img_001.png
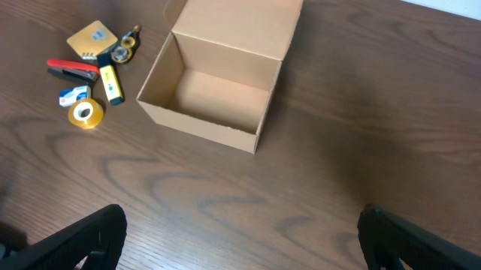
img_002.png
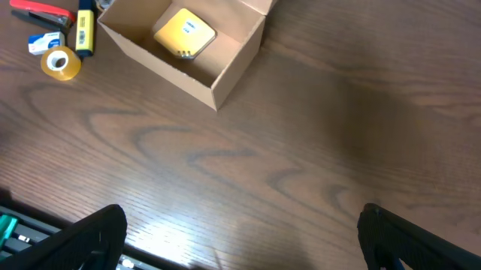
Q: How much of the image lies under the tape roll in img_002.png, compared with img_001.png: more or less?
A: More
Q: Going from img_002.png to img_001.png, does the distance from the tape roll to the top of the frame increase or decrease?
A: Increase
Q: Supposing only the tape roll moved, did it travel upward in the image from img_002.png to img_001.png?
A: No
